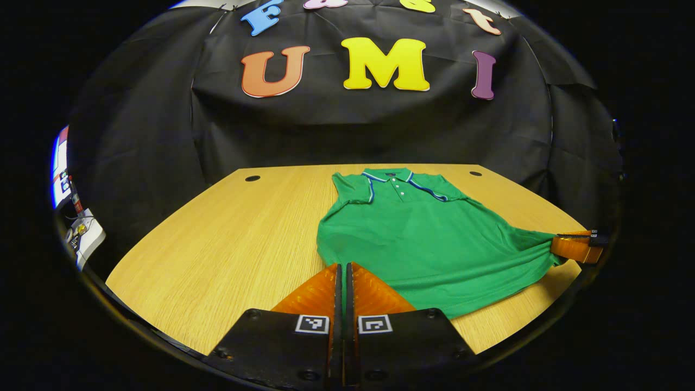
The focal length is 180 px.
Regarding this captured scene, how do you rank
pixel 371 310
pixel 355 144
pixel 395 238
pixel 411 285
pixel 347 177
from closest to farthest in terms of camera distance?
1. pixel 371 310
2. pixel 411 285
3. pixel 395 238
4. pixel 347 177
5. pixel 355 144

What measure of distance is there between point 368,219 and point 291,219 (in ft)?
0.416

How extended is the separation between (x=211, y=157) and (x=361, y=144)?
0.691 m

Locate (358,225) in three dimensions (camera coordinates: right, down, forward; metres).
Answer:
(0.019, 0.043, 0.244)

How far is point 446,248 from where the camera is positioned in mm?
190

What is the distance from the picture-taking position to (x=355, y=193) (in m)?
0.325

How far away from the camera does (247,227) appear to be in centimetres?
25.7

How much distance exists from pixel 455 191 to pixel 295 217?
324 mm

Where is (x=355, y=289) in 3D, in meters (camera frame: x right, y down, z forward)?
(0.007, 0.069, 0.101)

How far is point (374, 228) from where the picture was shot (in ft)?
0.774

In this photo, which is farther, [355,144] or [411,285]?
[355,144]

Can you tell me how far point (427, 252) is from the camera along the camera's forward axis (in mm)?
188

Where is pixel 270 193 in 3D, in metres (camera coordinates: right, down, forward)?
(-0.164, -0.012, 0.359)

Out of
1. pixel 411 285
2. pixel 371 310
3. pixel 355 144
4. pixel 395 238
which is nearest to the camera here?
pixel 371 310

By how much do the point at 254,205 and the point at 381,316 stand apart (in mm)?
329

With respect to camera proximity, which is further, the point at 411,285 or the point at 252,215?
the point at 252,215

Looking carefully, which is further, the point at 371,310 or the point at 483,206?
the point at 483,206

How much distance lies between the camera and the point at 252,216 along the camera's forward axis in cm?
28.5

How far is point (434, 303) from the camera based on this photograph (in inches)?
4.73

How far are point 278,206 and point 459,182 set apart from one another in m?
0.424

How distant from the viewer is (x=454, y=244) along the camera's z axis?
0.635 feet

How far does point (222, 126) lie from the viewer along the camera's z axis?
572 millimetres

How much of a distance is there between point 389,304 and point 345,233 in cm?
14.6
